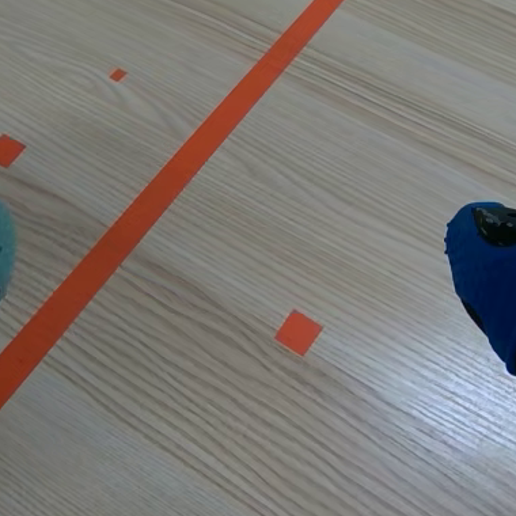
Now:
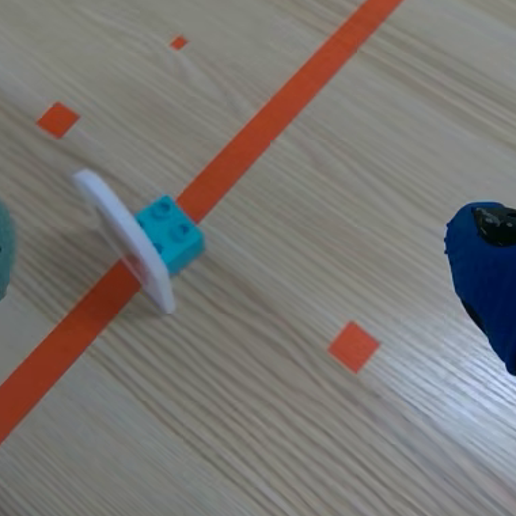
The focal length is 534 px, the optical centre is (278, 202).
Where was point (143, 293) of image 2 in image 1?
[95, 302]
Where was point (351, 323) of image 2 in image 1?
[294, 312]
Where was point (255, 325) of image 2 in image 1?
[205, 321]
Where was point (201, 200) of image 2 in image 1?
[147, 212]
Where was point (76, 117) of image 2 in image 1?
[22, 147]
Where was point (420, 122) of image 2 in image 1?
[343, 130]
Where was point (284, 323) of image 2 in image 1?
[232, 317]
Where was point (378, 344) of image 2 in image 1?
[320, 327]
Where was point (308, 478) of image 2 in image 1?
[265, 457]
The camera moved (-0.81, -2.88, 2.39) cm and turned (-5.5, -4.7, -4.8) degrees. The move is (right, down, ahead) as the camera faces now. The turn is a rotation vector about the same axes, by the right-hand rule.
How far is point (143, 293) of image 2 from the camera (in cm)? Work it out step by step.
Same point in image 1: (95, 302)
Lens distortion: small
With the camera's turn undone = (95, 302) rotated by (5.5, 4.7, 4.8) degrees = (139, 235)
Disparity in y = 235 − 293 = -58 px
Pixels from centre = 235 − 202 = 33 px
Depth = (focal length × move down − pixels from centre × move ahead) / disparity = (534 × (-2.88) − 33 × 2.39) / (-58) = (-1537.92 − 78.87) / (-58) = -1616.79 / (-58) = 27.9 cm
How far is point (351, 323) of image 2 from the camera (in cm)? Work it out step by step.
Same point in image 1: (294, 312)
Lens distortion: small
With the camera's turn undone = (294, 312) rotated by (5.5, 4.7, 4.8) degrees = (330, 263)
Disparity in y = 263 − 323 = -60 px
Pixels from centre = 263 − 202 = 61 px
Depth = (focal length × move down − pixels from centre × move ahead) / disparity = (534 × (-2.88) − 61 × 2.39) / (-60) = (-1537.92 − 145.79) / (-60) = -1683.71 / (-60) = 28.1 cm
